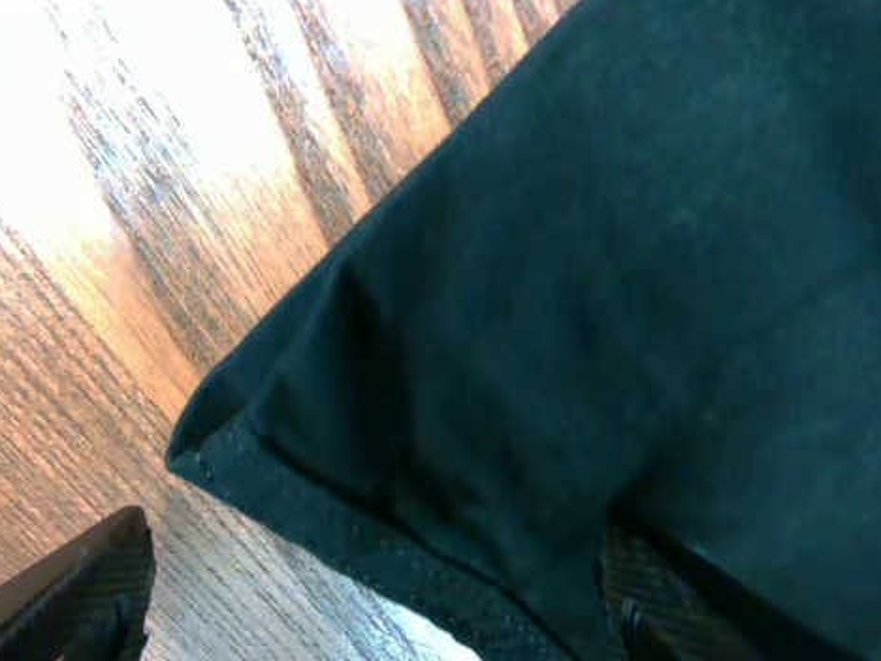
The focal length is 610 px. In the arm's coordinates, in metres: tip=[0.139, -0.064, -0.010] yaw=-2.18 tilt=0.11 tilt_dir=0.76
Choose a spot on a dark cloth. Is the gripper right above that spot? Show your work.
Dark cloth: pixel (640, 315)
Going straight down, the gripper lands at: (377, 524)
Offset right in the image ≈ 0.035 m
Offset up in the image ≈ 0.038 m
Image right, in the arm's axes = (cos(yaw), sin(yaw)) = (cos(-2.18), sin(-2.18)) = (-0.572, -0.820)
Image up, in the arm's axes = (-sin(yaw), cos(yaw)) = (0.820, -0.572)
Move = offset right · image right + offset up · image up = 0.035 · (-0.572, -0.820) + 0.038 · (0.820, -0.572) = (0.011, -0.050) m
Target = tip + move = (0.139, -0.064) + (0.011, -0.050) = (0.150, -0.114) m
Length of the move = √(0.011² + (-0.050)²) = 0.051 m
Lined up (within 0.02 m)? 0.051 ≥ 0.02, so no
